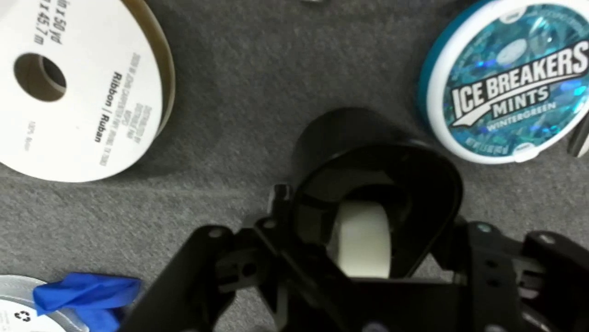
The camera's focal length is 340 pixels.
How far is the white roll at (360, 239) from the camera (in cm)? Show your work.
True size ≈ 2.2 cm
Opposite edges: (336, 239), (390, 239)
Size in pixels = 390 - 336 = 54 px
Distance = focal length · true size / size in pixels = 340 · 2.2 / 54 = 13.9 cm
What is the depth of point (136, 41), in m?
0.136
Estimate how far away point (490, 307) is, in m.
0.075
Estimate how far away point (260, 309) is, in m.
0.242
